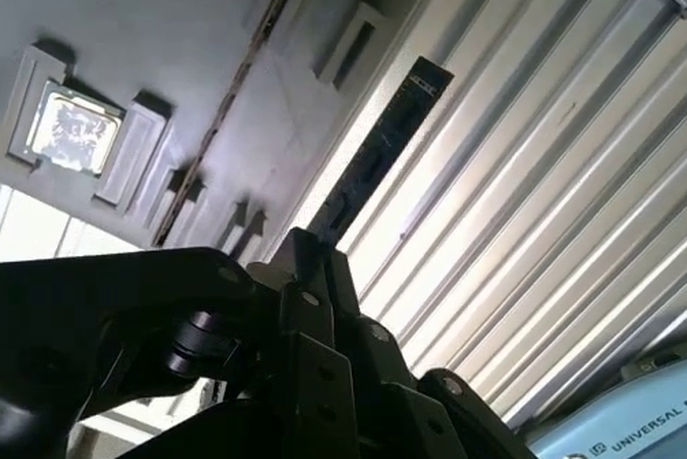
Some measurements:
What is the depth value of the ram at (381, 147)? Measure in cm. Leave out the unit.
14.1
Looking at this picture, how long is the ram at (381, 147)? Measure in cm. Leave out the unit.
5.4
